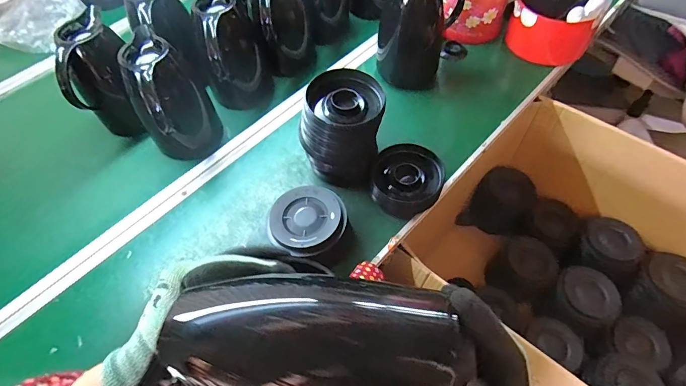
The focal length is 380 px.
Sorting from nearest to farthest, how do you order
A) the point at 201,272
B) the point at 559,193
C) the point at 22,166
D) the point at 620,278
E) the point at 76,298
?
the point at 201,272 → the point at 76,298 → the point at 22,166 → the point at 620,278 → the point at 559,193

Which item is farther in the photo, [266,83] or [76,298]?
[266,83]

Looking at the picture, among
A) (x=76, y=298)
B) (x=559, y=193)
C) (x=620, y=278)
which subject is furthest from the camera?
(x=559, y=193)

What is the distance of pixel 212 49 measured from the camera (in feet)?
2.14

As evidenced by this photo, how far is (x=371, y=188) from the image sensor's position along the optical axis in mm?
662

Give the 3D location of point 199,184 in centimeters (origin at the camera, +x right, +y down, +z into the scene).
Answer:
(-26.5, -1.5, 70.2)

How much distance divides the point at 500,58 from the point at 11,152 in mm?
1110

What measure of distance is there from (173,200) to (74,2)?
686 mm

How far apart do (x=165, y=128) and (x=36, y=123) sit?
395 mm

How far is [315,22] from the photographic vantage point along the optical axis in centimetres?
83.5

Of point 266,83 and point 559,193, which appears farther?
point 559,193

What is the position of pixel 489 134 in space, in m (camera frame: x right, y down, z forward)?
(0.280, -0.112, 0.728)

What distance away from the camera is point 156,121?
24.17 inches

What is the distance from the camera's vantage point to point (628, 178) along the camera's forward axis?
2.808 ft

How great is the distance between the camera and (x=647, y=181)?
2.730 feet

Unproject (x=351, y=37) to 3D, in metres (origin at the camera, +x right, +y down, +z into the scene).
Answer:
(0.022, -0.388, 0.947)

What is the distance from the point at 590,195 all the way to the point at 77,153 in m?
1.12

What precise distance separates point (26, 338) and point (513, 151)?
1.03 m

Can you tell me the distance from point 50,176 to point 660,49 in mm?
1611

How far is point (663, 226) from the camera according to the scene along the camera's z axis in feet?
2.75

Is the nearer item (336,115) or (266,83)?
(336,115)

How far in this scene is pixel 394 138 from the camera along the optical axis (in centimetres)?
70.7

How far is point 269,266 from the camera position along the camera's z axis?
0.31 m
